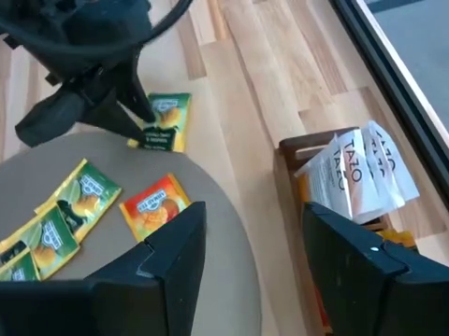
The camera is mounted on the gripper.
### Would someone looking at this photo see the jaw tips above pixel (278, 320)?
yes

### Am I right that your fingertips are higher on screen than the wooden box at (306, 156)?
no

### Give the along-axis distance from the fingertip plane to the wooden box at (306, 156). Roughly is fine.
6 in

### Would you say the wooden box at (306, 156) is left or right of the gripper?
right

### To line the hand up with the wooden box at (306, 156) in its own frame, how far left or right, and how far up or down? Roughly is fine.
right: 2 in and down: 1 in

